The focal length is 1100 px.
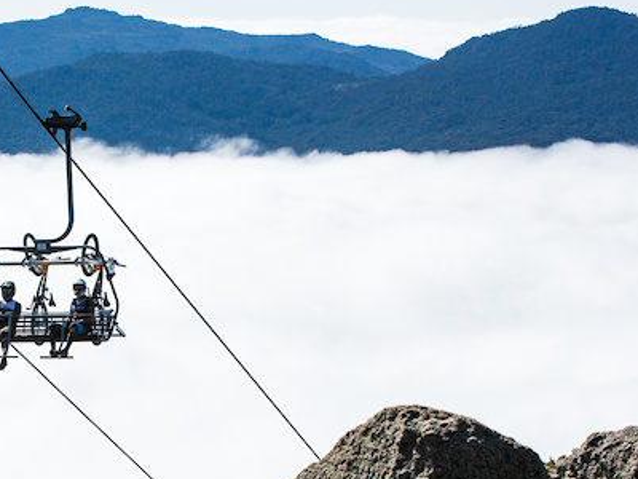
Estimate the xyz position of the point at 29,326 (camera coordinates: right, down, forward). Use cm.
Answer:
(-539, 162, 2004)

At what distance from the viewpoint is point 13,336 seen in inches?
784

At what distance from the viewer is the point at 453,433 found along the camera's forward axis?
16094 millimetres

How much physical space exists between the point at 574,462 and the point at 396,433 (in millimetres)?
7842

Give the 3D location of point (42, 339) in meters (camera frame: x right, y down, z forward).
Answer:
(-5.12, 1.84, 19.93)

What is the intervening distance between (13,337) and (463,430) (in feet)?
28.5

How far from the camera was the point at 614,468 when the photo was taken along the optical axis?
868 inches

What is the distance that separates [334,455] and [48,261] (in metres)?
6.26

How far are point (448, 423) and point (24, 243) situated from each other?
8521mm

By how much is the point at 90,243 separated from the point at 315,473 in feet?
22.6

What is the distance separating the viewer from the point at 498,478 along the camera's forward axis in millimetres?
15885

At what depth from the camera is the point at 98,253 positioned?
64.2 feet

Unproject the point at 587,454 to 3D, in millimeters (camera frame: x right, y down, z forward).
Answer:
(5530, 4438, 22834)

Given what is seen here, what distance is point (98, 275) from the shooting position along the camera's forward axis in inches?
786

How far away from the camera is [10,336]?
64.9 ft

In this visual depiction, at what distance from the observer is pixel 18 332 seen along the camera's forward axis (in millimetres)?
20053

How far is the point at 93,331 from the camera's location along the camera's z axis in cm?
1986
